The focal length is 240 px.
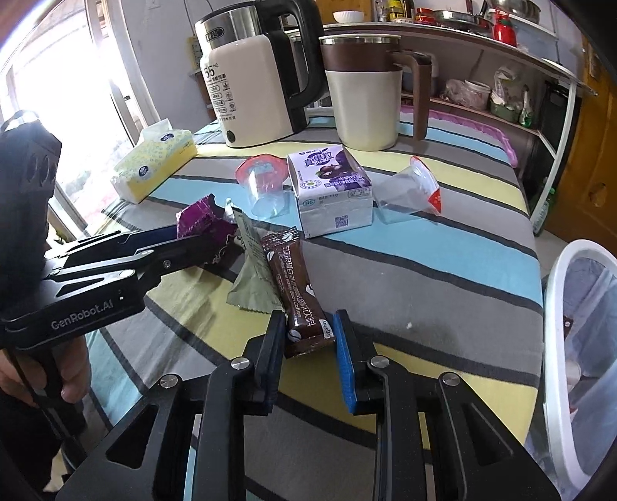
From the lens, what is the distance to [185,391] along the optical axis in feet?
0.216

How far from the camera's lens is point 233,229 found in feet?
0.513

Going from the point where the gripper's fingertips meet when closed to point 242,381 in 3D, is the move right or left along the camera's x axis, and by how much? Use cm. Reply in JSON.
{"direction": "left", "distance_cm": 2.3}

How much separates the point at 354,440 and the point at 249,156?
0.312 meters

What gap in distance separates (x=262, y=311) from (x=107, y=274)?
0.089m

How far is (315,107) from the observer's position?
1.176 ft

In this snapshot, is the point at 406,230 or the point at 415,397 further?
the point at 406,230

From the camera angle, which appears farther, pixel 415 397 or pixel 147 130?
pixel 147 130

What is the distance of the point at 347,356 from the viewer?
83 millimetres

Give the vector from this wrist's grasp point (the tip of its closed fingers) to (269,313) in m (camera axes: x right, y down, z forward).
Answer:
(-0.023, -0.005, 0.007)

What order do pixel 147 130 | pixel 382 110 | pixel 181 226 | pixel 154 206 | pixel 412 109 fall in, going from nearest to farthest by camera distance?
1. pixel 181 226
2. pixel 382 110
3. pixel 154 206
4. pixel 147 130
5. pixel 412 109

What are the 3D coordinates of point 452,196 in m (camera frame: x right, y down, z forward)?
(0.128, -0.054, 0.174)

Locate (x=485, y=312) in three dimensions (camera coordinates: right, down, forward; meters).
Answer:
(0.107, 0.032, 0.110)

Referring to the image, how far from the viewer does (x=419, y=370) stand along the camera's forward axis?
0.330 feet

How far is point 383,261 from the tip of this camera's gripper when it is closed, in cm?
6.2

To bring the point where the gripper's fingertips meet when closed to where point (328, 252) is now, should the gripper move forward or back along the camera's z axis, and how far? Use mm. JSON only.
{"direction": "forward", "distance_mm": 30}

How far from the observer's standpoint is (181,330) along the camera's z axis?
138 mm

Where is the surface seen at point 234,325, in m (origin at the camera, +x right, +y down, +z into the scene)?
(-0.044, 0.040, 0.136)

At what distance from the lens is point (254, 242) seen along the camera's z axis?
0.506 ft

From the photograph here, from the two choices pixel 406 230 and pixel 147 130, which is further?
pixel 147 130

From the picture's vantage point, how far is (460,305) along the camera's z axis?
0.117 meters

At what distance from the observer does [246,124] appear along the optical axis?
0.280 metres

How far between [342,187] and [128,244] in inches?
6.08

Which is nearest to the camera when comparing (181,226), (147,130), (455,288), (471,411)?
(471,411)

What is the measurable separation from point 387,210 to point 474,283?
0.087m

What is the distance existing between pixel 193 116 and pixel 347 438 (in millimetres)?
1513

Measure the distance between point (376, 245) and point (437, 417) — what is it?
0.117 m
